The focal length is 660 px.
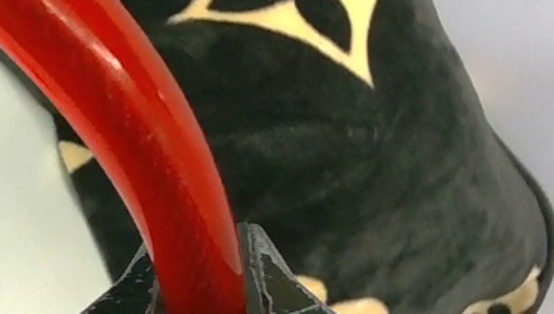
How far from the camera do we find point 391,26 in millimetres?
458

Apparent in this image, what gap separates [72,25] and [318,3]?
37.8 centimetres

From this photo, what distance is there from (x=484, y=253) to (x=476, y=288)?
0.04m

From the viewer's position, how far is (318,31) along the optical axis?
0.43 meters

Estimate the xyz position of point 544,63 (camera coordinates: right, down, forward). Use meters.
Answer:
(0.229, -0.081, 0.591)

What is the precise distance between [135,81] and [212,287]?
0.111ft

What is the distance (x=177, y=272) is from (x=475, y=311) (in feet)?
1.98

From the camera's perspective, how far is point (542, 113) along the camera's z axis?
0.61m

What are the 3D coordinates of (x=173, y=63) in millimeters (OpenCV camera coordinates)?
(-68, -61, 425)

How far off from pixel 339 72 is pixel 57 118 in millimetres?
219

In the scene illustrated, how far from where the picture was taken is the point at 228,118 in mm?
429

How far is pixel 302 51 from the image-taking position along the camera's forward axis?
43.1 cm

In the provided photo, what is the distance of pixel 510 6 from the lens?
0.58 meters

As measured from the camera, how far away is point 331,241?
444mm

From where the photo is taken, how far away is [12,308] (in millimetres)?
402

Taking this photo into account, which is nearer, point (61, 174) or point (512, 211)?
point (61, 174)

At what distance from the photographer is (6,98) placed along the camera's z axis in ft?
1.55

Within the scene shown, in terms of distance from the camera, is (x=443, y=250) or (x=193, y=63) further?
(x=443, y=250)

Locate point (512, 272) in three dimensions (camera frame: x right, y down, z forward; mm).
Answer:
(192, 95, 561)

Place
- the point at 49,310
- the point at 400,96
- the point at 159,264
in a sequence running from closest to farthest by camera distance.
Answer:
the point at 159,264 < the point at 49,310 < the point at 400,96

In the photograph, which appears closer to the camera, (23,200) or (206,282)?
(206,282)

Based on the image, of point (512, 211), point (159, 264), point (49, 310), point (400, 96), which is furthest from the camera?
point (512, 211)

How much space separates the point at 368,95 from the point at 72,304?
24.5 centimetres
